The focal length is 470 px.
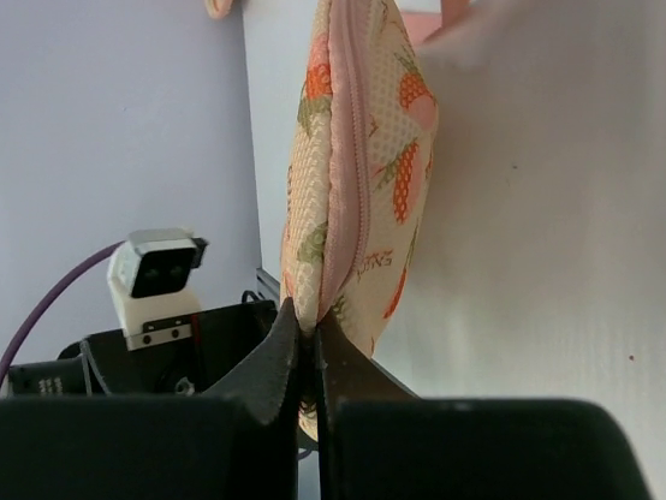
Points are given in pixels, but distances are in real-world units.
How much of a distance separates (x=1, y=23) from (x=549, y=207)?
81.8 cm

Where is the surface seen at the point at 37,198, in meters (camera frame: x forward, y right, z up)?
(0.729, -0.474, 0.082)

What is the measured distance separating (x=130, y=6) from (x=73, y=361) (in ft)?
2.11

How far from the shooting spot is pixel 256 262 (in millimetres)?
891

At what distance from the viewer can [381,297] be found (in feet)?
0.53

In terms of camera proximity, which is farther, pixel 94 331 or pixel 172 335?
pixel 94 331

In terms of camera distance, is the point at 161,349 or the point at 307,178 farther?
the point at 161,349

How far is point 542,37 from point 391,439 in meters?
0.21

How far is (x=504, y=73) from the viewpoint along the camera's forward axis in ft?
0.74

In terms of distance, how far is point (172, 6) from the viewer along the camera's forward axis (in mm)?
761

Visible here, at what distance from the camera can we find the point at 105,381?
253 millimetres

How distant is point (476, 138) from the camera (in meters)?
0.25

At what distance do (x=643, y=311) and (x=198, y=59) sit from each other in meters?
0.79

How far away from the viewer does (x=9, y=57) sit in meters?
0.68

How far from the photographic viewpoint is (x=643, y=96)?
16.5 cm

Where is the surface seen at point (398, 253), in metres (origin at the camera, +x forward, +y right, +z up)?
(0.161, 0.022, -0.001)

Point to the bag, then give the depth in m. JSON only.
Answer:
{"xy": [372, 154], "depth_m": 0.137}

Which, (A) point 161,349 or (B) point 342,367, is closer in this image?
(B) point 342,367
